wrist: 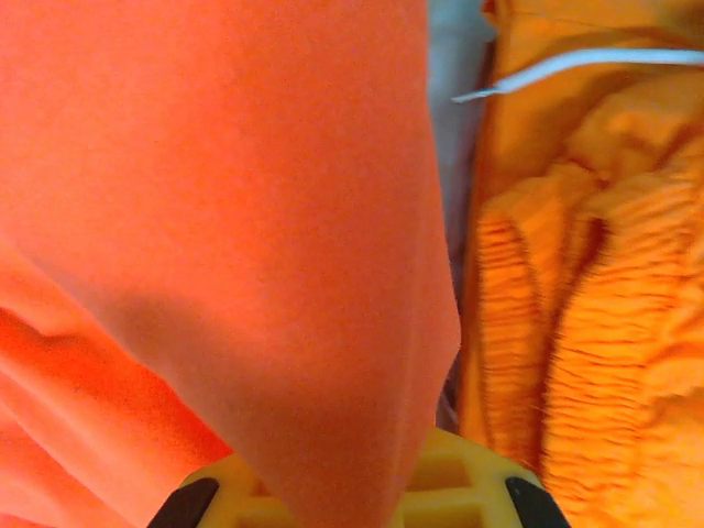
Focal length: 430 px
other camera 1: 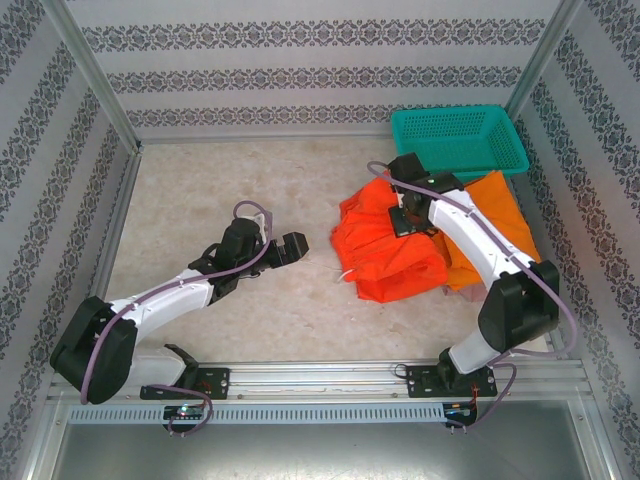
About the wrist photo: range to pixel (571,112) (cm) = 18
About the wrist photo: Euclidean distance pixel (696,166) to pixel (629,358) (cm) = 8
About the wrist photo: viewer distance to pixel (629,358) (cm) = 18
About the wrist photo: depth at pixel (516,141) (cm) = 19
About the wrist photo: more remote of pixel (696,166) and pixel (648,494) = pixel (648,494)
